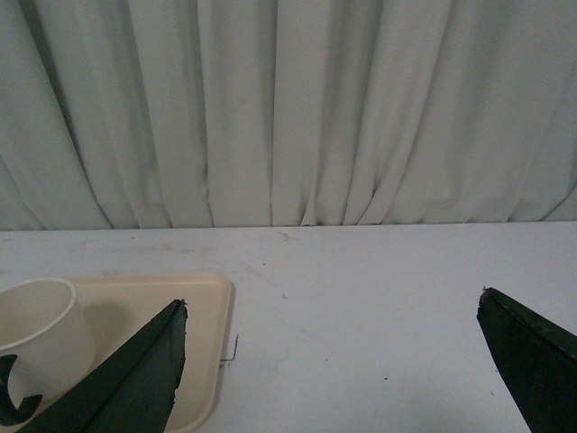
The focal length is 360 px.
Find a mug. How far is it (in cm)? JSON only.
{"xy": [47, 340], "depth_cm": 31.4}
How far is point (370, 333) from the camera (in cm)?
42.3
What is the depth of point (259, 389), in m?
0.361
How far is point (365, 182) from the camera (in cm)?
56.3
